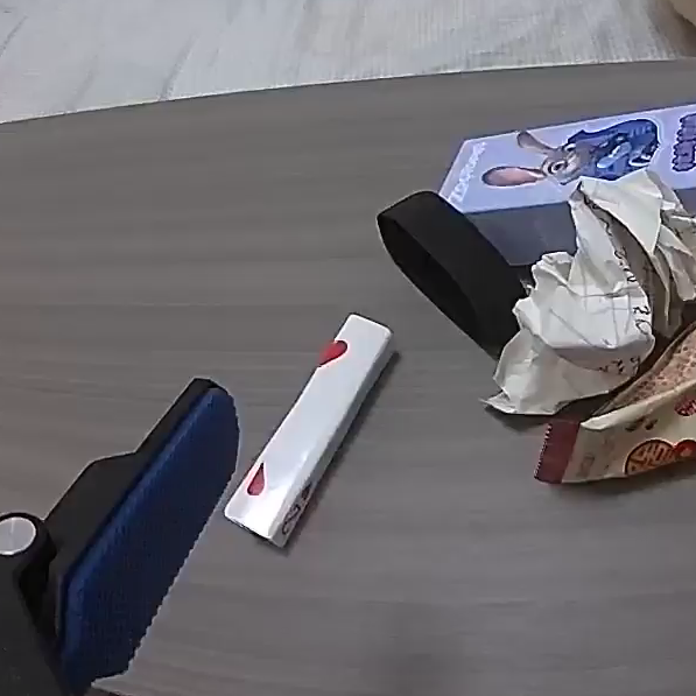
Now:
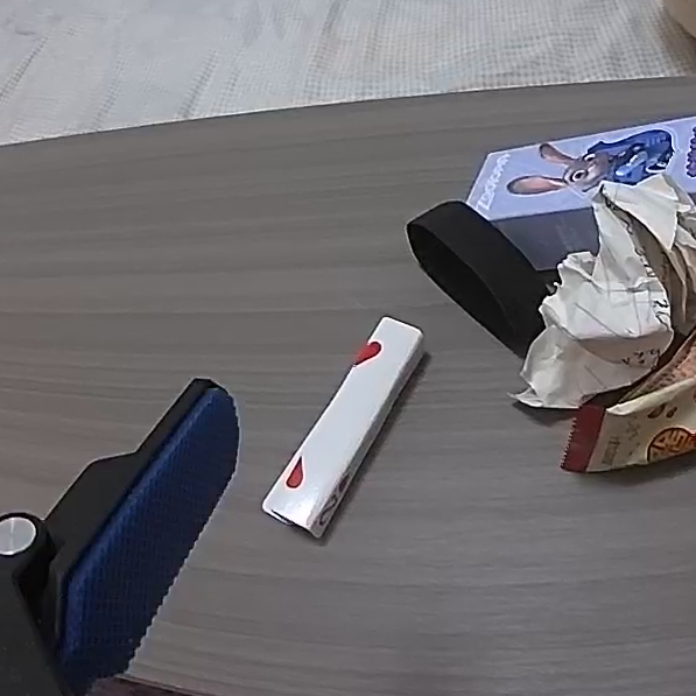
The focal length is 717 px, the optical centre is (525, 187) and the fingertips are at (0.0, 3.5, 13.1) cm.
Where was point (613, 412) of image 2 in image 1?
[589, 426]
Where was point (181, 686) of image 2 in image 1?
out of view
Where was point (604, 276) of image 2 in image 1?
[581, 280]
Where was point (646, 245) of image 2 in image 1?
[626, 246]
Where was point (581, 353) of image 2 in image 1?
[556, 361]
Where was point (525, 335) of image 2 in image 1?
[498, 337]
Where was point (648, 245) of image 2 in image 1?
[629, 246]
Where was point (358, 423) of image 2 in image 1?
[323, 427]
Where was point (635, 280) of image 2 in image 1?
[614, 285]
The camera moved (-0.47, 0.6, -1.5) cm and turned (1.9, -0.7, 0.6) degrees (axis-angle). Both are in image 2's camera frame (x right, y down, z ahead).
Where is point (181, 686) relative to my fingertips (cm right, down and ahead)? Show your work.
In image 1: out of view, so can't triangulate
Depth ≈ 17.1 cm
Right of the camera ≈ -11.2 cm
Down from the camera ≈ 16.2 cm
Offset = (right, down, depth) − fingertips = (-11.2, 16.2, 17.1) − (0.0, 3.5, 13.1) = (-11.2, 12.7, 4.0) cm
Would closing now pinch that exact spot? no
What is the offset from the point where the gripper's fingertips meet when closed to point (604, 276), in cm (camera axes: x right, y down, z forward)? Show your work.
In image 1: (581, 280)
Lens distortion: small
Without the rotation = (581, 280) rotated by (-1.9, 0.7, -0.6) degrees = (591, 304)
Shift in y = 304 − 276 = 28 px
Pixels from centre = 304 − 187 = 117 px
Depth = (focal length × move down − pixels from centre × move ahead) / shift = (717 × 0.6 − 117 × (-1.5)) / 28 = (430.2 − (-175.5)) / 28 = 605.7 / 28 = 21.6 cm
Right of the camera = (x − centre x) × depth / focal length = (604 − 525) × 21.6 / 717 = 2.4 cm
Down from the camera = (y − centre y) × depth / focal length = (276 − 187) × 21.6 / 717 = 2.7 cm
Offset = (right, down, depth) − fingertips = (2.4, 2.7, 21.6) − (0.0, 3.5, 13.1) = (2.4, -0.8, 8.5) cm
Would closing now pinch that exact spot? no
